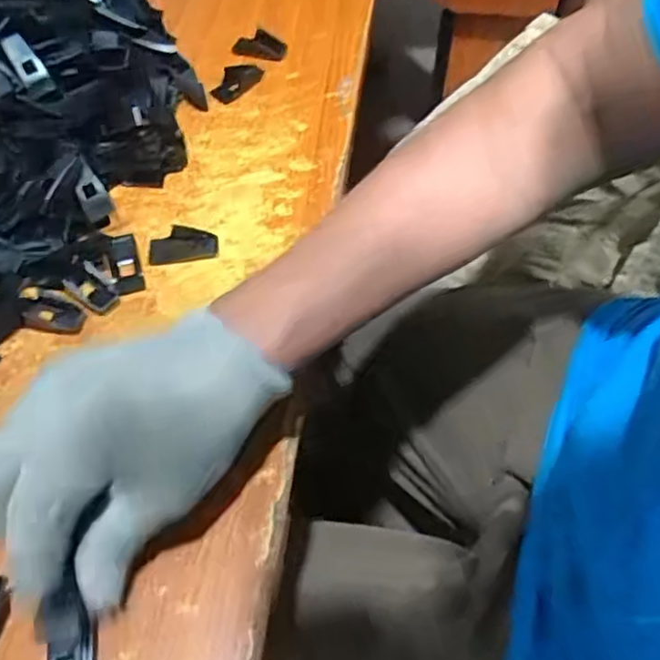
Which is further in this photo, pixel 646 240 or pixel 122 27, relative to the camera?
pixel 646 240

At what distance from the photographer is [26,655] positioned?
0.939 feet

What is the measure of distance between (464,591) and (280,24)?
41.9 cm

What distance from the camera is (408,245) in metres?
0.315

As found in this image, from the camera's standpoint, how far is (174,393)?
268 mm

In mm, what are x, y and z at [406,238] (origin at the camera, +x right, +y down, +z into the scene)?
(33, -44, 314)

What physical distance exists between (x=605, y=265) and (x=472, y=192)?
288mm

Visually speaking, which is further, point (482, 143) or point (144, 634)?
point (482, 143)

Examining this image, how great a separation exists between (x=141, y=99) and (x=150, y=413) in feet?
0.889

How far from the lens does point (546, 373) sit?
1.575 ft

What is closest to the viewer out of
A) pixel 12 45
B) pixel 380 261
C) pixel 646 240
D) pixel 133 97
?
pixel 380 261

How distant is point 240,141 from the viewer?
453mm

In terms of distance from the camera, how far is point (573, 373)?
1.515 ft

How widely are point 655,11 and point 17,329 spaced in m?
0.346

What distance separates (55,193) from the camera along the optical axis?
0.386 meters

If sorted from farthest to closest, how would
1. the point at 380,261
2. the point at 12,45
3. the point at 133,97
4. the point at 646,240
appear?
the point at 646,240 > the point at 133,97 > the point at 12,45 > the point at 380,261

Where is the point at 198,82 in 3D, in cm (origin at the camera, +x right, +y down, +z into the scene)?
(-9.7, -18.2, 47.7)

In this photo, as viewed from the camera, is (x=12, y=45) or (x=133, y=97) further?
(x=133, y=97)

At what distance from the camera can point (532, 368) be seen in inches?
19.11

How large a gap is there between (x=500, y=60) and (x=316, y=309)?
0.304m

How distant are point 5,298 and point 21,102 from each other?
12.5 cm

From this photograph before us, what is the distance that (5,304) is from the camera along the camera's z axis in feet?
1.213

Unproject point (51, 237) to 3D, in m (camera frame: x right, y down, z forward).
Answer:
(-0.164, -0.056, 0.385)
